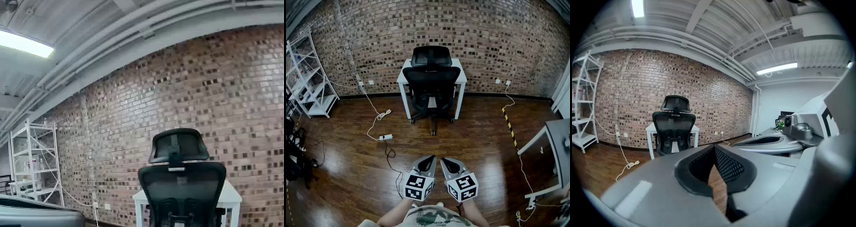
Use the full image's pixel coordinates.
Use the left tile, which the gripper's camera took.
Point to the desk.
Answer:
[229, 196]

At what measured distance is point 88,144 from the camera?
2048mm

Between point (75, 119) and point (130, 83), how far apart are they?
113.7cm

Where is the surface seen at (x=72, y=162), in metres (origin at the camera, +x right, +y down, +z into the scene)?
(-1.199, 0.821, 2.109)

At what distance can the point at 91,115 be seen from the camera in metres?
2.142

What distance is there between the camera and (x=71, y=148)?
2.183m

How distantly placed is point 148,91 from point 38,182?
2974mm

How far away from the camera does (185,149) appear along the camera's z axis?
766mm

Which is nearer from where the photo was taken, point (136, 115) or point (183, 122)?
point (183, 122)

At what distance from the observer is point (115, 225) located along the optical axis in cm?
155.8

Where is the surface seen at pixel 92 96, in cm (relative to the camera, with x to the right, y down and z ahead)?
(-76.8, -30.0, 220.8)

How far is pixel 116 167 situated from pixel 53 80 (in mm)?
1837

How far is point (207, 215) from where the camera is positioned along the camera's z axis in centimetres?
70.8

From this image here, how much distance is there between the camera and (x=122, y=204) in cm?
161.8

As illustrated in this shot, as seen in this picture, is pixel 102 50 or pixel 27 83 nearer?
pixel 102 50

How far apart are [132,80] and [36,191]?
2.356 m

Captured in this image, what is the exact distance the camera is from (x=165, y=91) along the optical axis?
176.6cm

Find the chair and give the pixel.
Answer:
(182, 192)

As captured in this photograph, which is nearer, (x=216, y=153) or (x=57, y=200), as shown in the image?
(x=216, y=153)
